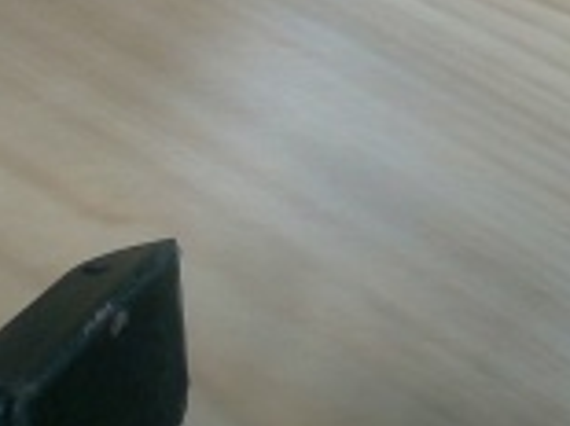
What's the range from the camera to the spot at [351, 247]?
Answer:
The spot at [351, 247] is at a depth of 146 mm.
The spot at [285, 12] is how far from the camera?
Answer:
The spot at [285, 12] appears at a camera distance of 164 mm.
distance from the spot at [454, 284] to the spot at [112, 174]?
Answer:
As the crow flies, the spot at [454, 284] to the spot at [112, 174] is 66 mm.
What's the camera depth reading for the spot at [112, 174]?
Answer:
The spot at [112, 174] has a depth from the camera of 155 mm.
